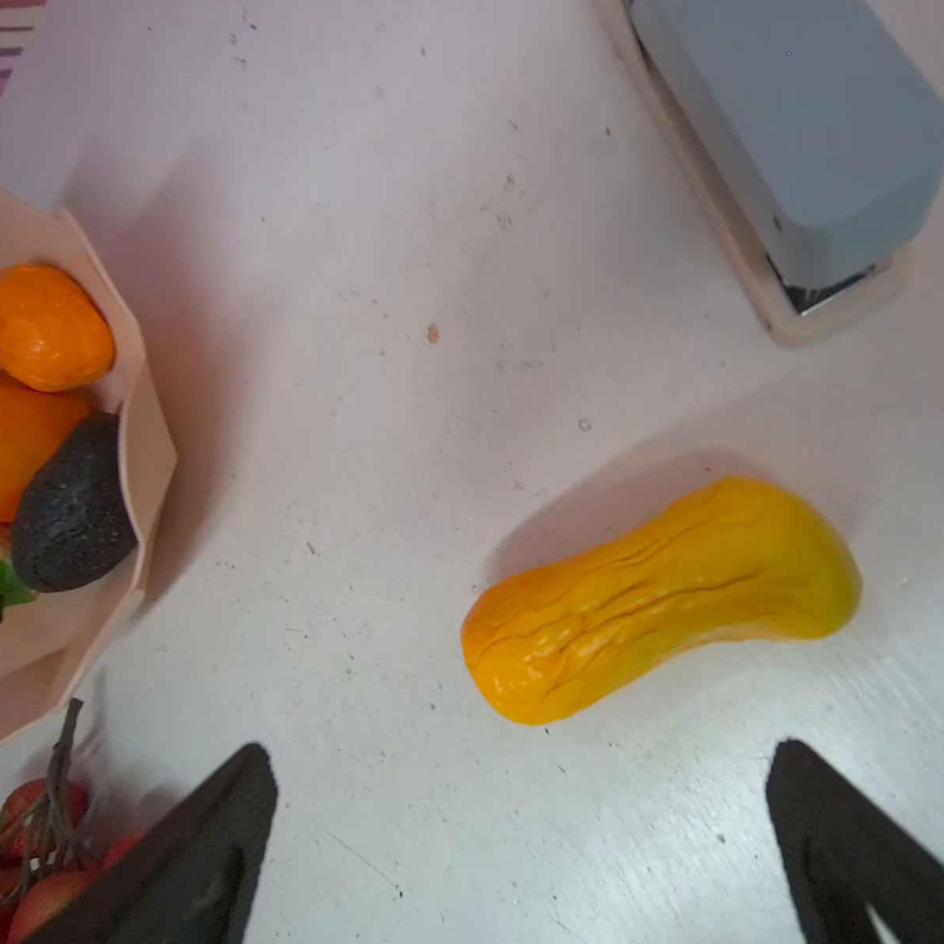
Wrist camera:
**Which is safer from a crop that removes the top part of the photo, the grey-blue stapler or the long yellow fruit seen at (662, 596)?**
the long yellow fruit

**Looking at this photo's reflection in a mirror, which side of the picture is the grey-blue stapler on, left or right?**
left

